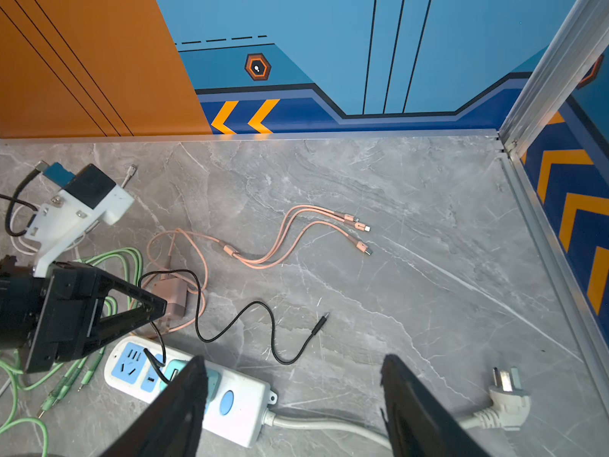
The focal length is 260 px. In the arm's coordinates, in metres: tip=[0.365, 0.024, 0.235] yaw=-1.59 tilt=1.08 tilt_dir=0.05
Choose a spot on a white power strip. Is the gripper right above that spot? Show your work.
White power strip: at (240, 395)
Spot straight below the gripper: (320, 399)
Gap right in the picture ≈ -0.081 m
Gap up in the picture ≈ 0.001 m
Picture right, in the arm's axes = (cos(yaw), sin(yaw)) = (cos(-1.59), sin(-1.59)) = (-0.019, -1.000)
Picture up, in the arm's axes = (-sin(yaw), cos(yaw)) = (1.000, -0.019)
Move = gap right × picture right + gap up × picture up = -0.081 × (-0.019, -1.000) + 0.001 × (1.000, -0.019) = (0.003, 0.081) m
New position = tip + move = (0.365, 0.024) + (0.003, 0.081) = (0.368, 0.105) m
Distance to move = √(0.003² + 0.081²) = 0.081 m
Lined up (within 0.02 m)? 0.081 ≥ 0.02, so no
